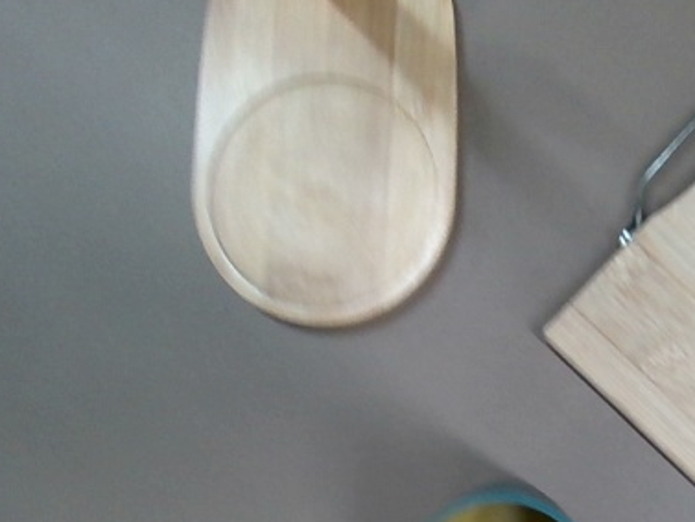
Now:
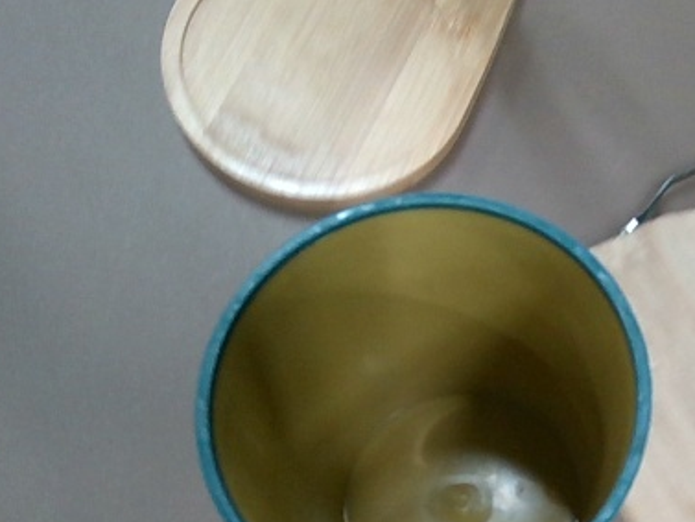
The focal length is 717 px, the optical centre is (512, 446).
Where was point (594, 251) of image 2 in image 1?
[603, 276]
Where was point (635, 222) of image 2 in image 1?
[626, 234]
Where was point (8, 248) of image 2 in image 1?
[165, 439]
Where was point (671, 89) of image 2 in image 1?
[620, 82]
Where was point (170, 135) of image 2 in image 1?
[235, 302]
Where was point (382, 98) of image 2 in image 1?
[383, 205]
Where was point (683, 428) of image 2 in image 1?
out of view
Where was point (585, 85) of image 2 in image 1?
[544, 113]
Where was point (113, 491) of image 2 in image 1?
out of view
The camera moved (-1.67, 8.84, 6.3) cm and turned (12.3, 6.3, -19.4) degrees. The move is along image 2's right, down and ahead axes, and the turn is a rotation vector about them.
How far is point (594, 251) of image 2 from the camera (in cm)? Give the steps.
Same point in image 1: (603, 276)
Lens distortion: small
Corrected for the turn = (603, 276) rotated by (-12.3, -6.3, 19.4) degrees = (548, 456)
Parallax in y = 456 - 251 = 205 px
Pixels from centre = 456 - 446 = 10 px
Depth = (focal length * move down - pixels from centre * move ahead) / parallax = (717 * 8.84 - 10 * 6.3) / 205 = (6338.28 - 63) / 205 = 6275.28 / 205 = 30.6 cm
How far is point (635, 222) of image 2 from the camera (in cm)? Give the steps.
Same point in image 1: (626, 234)
Lens distortion: small
Corrected for the turn = (626, 234) rotated by (-12.3, -6.3, 19.4) degrees = (580, 427)
Parallax in y = 427 - 222 = 205 px
Pixels from centre = 427 - 446 = -19 px
Depth = (focal length * move down - pixels from centre * move ahead) / parallax = (717 * 8.84 - (-19) * 6.3) / 205 = (6338.28 - (-119.7)) / 205 = 6457.98 / 205 = 31.5 cm
